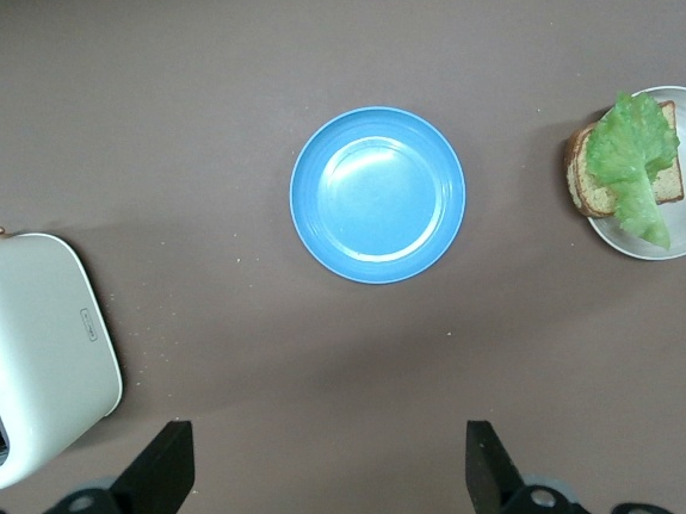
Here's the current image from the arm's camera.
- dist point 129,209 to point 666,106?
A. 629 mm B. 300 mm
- A
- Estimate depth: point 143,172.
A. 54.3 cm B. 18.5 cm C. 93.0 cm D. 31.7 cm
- A
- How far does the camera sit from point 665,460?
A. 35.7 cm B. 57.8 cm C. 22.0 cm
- B
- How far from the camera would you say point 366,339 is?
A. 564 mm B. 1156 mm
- A
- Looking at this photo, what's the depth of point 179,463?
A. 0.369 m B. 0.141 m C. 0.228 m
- B
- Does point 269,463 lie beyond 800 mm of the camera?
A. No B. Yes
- A
